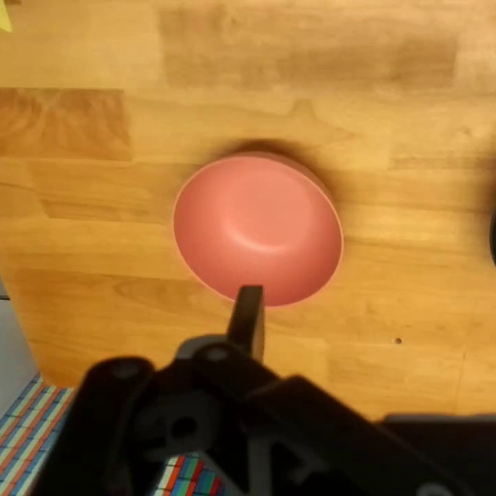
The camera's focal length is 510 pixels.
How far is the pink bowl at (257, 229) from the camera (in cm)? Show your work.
Physical span ≈ 16.9 cm
Opposite edges: (173, 229), (341, 229)
Span in pixels = 341 - 173 = 168 px
Depth = focal length · physical span / span in pixels = 510 · 16.9 / 168 = 51.3 cm
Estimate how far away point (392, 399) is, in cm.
67.1
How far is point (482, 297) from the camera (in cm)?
56.1
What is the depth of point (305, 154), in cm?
50.6
